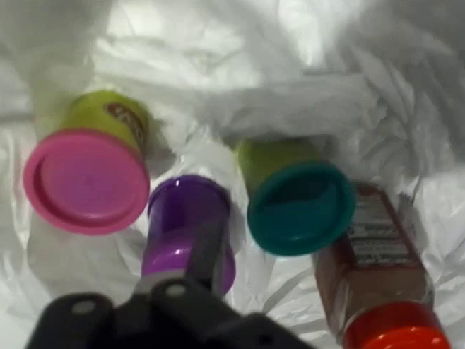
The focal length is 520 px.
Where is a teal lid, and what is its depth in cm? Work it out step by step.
Pixel: (302, 200)
Edges: (251, 234), (350, 184)
Size in pixels = √((350 − 251)² + (234 − 184)²) = 111 px
Actual size ≈ 5.0 cm
Distance = focal length × actual size / size in pixels = 520 × 5.0 / 111 = 23.4 cm
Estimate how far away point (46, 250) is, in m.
0.22
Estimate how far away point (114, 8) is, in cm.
22.6
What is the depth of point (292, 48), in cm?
24.2
